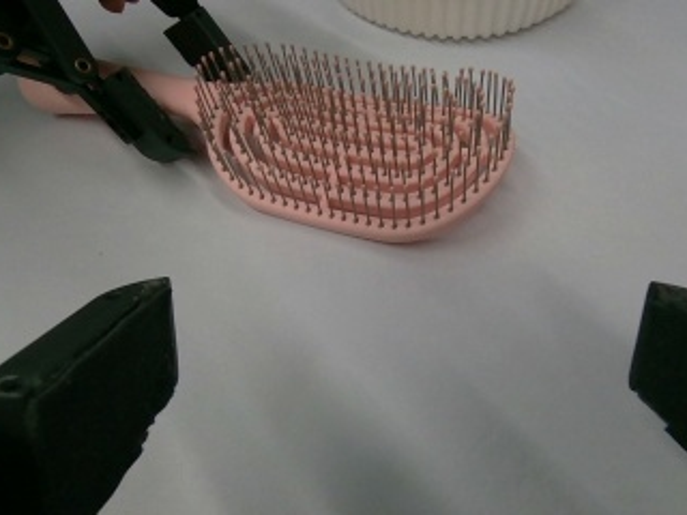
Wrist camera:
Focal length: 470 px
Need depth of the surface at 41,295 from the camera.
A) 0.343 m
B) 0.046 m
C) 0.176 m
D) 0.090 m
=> C
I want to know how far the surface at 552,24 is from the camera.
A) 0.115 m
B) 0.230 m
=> B
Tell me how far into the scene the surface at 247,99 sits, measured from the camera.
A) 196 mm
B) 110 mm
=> A
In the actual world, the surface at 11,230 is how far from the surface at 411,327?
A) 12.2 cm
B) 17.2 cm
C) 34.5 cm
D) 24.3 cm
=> B
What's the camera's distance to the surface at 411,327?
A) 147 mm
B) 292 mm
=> A
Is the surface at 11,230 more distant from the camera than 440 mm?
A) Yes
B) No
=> B
